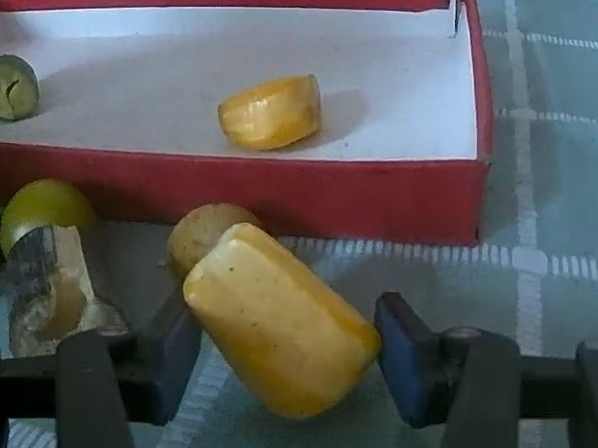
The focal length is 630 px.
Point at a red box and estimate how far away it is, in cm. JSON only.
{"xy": [134, 66], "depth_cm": 35.3}
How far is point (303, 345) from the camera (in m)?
0.12
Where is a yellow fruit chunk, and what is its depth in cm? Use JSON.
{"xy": [293, 341], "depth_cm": 12.4}
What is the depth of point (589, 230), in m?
0.21
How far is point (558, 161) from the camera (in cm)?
25.3
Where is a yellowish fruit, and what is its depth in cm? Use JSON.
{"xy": [40, 204], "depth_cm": 19.6}
